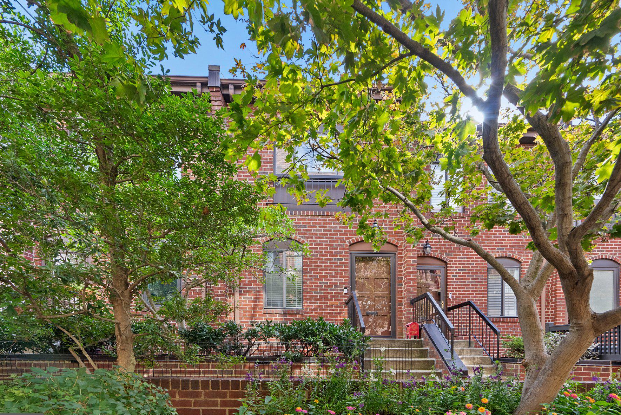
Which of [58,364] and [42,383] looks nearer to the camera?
[42,383]

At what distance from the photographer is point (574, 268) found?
3.30 metres

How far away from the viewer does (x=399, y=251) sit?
31.4 ft

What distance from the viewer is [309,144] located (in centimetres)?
489

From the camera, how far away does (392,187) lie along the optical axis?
6.08 m

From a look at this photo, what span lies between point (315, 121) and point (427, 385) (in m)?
3.96

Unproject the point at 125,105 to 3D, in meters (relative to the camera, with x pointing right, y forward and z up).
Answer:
(-1.66, 3.12, 0.92)

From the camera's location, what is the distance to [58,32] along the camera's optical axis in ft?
11.1

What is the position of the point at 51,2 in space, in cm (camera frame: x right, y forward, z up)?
(-120, 160, 95)

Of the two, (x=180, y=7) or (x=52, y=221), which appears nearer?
(x=180, y=7)

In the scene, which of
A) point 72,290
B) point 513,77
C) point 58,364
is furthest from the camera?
point 58,364

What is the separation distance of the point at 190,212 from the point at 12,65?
233 cm

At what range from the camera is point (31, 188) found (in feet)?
10.2

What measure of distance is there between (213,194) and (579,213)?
506cm

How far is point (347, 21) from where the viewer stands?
2.46 metres

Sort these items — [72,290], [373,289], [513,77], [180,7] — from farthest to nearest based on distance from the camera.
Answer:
[373,289] > [72,290] > [513,77] > [180,7]

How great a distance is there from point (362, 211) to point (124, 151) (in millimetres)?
3230

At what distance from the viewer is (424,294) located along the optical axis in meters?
8.33

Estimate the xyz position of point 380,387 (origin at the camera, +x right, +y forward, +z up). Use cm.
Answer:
(90, 436, -228)

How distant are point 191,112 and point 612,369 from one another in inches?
369

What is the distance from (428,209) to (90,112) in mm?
5073

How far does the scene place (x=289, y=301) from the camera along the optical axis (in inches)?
367

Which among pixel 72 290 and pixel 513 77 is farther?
pixel 72 290
